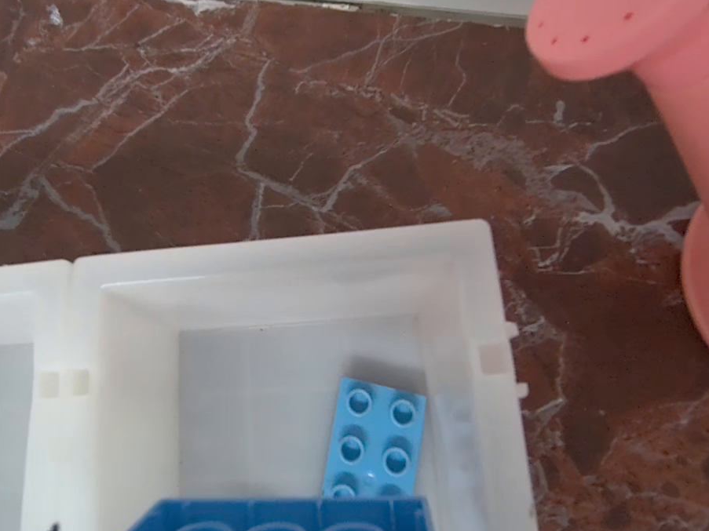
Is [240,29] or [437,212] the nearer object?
[437,212]

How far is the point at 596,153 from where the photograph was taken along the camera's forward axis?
24.2 cm

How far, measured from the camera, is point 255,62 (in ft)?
0.829

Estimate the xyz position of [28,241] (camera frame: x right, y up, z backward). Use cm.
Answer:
(-15.6, 1.1, -22.9)

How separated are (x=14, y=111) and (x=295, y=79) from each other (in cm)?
14.7

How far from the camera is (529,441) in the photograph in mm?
214

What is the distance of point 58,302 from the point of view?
143mm

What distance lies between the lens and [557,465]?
212 mm

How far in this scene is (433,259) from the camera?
150 millimetres

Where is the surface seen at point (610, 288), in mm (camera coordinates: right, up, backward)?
(95, -8, -228)

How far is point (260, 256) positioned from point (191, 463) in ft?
0.336

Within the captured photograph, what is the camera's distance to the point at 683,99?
0.146 meters

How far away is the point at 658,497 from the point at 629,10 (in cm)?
16.2

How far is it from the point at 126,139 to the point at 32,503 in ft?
0.542

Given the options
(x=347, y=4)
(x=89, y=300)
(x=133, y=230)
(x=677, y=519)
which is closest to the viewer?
(x=89, y=300)

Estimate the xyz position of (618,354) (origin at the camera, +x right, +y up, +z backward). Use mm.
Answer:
(95, -31, -222)

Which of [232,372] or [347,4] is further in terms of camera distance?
[347,4]

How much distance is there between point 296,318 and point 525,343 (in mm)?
89

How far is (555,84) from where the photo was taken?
250 mm

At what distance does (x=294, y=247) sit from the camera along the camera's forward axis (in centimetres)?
14.8

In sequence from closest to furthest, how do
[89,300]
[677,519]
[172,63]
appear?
[89,300] < [677,519] < [172,63]

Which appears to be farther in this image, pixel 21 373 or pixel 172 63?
pixel 172 63

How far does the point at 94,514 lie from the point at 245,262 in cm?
7.4
